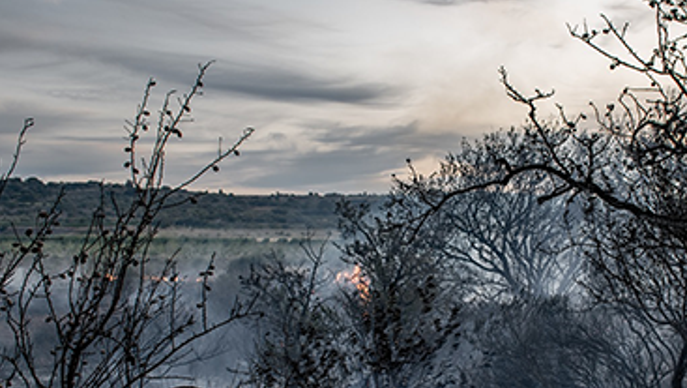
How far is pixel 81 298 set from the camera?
388 centimetres

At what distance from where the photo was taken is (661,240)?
5.96 meters

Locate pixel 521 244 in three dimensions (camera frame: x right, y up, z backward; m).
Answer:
(7.07, -2.02, -26.55)

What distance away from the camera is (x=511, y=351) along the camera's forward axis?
49.3 feet

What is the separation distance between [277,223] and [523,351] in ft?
183

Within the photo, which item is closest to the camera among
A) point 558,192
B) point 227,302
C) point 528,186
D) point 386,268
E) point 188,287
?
point 558,192

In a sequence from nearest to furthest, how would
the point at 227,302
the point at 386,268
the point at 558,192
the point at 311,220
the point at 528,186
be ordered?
1. the point at 558,192
2. the point at 386,268
3. the point at 528,186
4. the point at 227,302
5. the point at 311,220

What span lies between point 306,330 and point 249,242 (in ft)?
182

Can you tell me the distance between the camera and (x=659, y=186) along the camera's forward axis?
5959 mm

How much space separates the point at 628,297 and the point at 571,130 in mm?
5400

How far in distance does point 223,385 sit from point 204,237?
4803cm

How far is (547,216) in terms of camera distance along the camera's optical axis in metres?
27.7

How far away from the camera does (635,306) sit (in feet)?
27.6

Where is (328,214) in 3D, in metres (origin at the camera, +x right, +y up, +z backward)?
(-1.16, -2.02, -66.69)

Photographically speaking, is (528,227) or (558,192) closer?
(558,192)

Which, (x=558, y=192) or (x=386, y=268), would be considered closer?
(x=558, y=192)

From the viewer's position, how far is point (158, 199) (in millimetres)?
4243

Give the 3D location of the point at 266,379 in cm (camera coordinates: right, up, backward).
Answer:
(-145, -367, -1395)

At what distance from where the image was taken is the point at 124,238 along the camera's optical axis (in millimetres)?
4030

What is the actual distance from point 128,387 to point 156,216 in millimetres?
1039

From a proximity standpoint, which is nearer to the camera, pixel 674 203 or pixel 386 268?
pixel 674 203

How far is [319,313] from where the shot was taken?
17070 mm

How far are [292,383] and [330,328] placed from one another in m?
3.69
